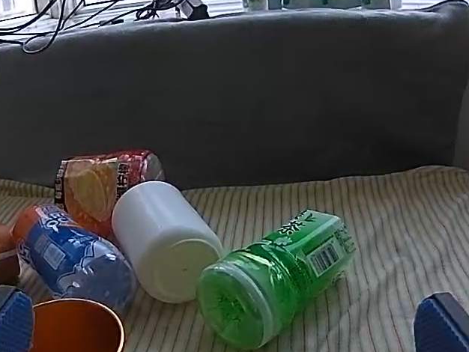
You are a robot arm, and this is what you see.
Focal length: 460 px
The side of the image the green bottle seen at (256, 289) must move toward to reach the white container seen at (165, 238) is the left.
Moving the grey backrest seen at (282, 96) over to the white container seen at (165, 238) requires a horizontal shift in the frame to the left.
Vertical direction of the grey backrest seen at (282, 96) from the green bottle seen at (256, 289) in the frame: up
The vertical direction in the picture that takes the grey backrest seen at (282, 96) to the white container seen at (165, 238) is down.
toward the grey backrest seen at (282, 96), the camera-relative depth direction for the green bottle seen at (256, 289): farther
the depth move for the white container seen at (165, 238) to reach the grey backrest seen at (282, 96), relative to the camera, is farther
